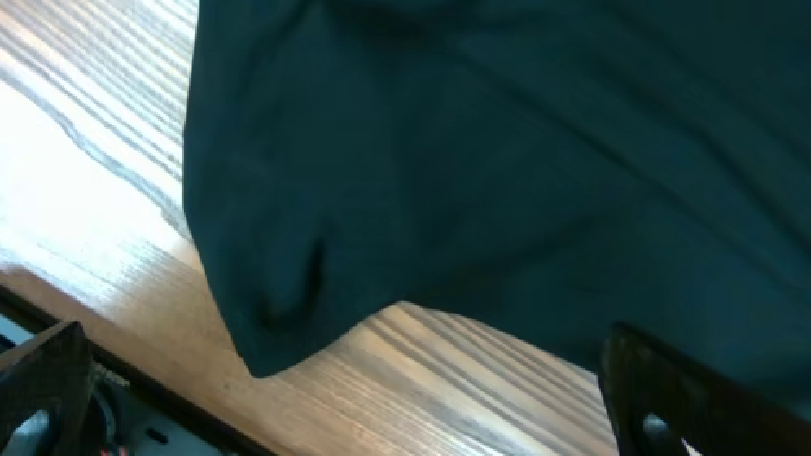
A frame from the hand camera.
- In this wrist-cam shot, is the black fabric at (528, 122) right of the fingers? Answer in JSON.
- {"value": true}
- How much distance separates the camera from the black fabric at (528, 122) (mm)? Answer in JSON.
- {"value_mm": 305}
